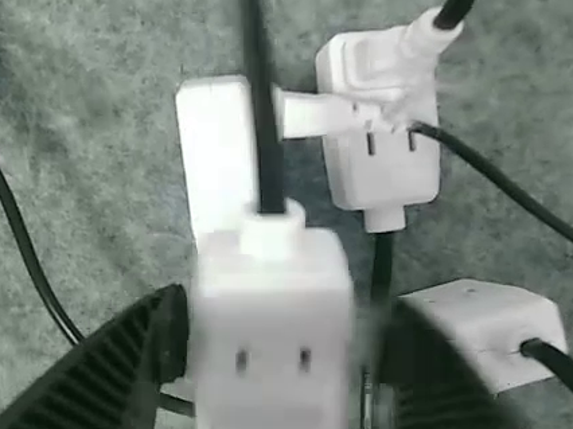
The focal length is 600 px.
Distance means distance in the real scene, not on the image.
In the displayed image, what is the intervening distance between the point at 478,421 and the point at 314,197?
0.353 ft

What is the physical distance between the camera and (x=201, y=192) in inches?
6.10

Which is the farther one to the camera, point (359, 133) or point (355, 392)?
point (355, 392)

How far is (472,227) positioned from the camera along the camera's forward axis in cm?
20.0

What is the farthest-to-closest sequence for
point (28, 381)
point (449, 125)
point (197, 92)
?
point (449, 125) → point (28, 381) → point (197, 92)

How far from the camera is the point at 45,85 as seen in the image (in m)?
0.178

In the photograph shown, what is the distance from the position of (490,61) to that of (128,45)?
0.380 ft

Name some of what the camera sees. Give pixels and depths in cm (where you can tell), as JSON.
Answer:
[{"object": "two-prong plug", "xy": [319, 114], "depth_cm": 16.0}, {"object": "white connector", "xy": [271, 293]}, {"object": "rectangular block", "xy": [215, 151], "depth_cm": 15.2}, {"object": "black lead", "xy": [248, 50], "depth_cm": 18.2}]

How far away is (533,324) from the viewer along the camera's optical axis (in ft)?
0.496

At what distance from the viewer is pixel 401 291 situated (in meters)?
0.195

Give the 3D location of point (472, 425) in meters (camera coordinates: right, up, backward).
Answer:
(0.028, -0.031, -0.092)

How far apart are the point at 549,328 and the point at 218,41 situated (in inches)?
4.85

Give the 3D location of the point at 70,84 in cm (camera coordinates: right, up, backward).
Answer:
(-6.5, 3.9, -18.0)

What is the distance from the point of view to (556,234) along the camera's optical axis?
0.674 feet

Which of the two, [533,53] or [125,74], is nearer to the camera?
[125,74]

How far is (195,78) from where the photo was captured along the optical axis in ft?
0.610

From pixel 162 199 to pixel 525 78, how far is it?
12.4 cm

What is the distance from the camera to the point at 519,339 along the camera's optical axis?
14.9 centimetres
